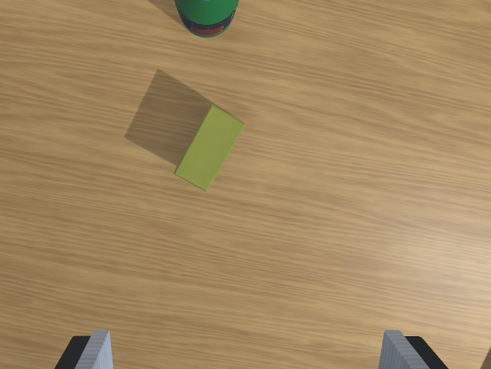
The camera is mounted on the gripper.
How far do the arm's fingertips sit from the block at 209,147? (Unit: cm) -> roughly 21.3 cm
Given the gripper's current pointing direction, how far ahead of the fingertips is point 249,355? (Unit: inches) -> roughly 9.8 in
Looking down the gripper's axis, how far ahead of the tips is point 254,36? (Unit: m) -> roughly 0.254 m
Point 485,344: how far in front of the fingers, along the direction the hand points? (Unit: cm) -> roughly 25.3 cm
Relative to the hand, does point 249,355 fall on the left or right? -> right
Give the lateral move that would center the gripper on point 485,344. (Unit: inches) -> 11.4 in right
